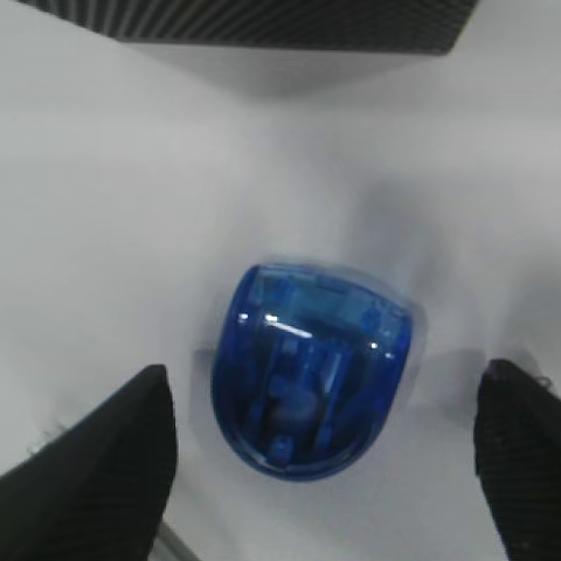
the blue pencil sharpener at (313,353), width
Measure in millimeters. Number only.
36
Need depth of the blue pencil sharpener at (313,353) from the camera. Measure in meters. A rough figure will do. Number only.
0.11
